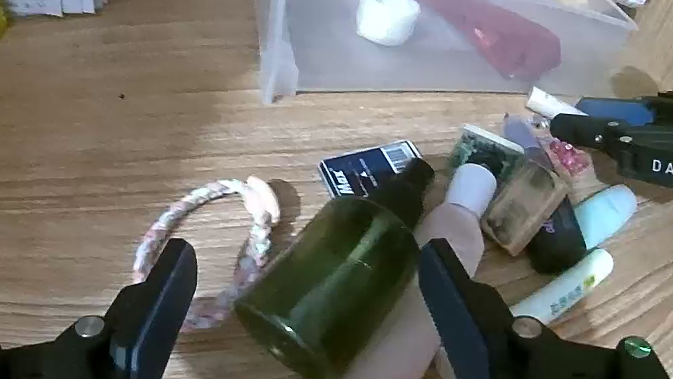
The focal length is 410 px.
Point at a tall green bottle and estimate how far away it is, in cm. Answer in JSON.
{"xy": [320, 301], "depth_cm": 10.6}
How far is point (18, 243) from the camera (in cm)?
13.8
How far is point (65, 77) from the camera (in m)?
0.207
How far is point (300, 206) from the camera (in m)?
0.173
